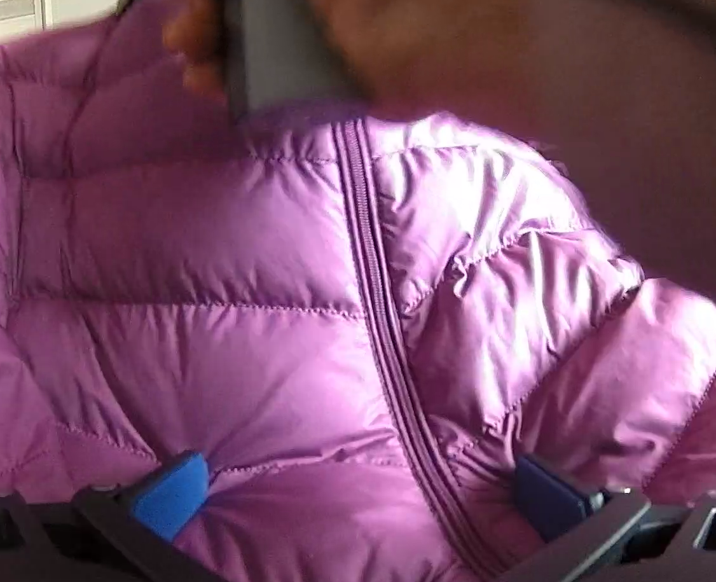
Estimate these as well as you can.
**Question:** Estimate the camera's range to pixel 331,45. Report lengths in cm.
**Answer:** 9.6 cm

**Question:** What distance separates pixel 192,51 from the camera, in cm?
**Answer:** 12.3 cm

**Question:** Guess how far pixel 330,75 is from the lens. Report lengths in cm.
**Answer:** 9.6 cm

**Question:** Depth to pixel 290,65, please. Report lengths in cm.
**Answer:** 9.7 cm

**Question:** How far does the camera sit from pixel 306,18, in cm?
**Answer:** 9.7 cm

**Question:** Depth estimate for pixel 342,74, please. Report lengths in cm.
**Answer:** 9.6 cm

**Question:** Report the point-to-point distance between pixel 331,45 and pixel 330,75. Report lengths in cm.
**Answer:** 0.8 cm

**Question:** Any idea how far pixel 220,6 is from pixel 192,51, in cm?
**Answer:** 1.6 cm

